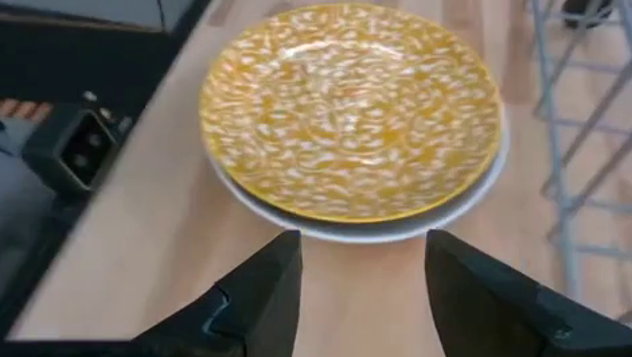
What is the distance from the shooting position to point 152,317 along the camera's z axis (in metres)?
0.267

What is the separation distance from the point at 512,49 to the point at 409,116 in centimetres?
15.7

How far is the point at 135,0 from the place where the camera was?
6.377ft

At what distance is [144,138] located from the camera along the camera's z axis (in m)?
0.347

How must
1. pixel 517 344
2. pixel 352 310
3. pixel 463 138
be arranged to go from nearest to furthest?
pixel 517 344 < pixel 352 310 < pixel 463 138

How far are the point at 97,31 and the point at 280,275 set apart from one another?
79.56 inches

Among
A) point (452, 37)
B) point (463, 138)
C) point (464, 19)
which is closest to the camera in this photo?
point (463, 138)

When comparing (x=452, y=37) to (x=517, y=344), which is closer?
(x=517, y=344)

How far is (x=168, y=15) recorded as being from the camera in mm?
434

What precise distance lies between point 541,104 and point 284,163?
0.751 ft

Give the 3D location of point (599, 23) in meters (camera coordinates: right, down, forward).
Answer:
(0.280, -0.153, 0.416)

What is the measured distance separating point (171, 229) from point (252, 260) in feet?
0.760

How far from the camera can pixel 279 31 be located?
0.370 metres

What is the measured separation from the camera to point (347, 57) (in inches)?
14.46

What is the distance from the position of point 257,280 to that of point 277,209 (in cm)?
20.2

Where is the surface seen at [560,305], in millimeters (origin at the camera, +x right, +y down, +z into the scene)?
(38, 20, 67)

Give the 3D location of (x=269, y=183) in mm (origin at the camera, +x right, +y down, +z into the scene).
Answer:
(-29, 3, 284)

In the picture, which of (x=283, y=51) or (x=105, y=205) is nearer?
(x=105, y=205)

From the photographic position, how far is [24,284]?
28.0 cm

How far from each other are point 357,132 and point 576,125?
18.7cm

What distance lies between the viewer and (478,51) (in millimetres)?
403

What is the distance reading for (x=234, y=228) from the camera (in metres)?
0.302

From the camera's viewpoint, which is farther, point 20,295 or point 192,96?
point 192,96
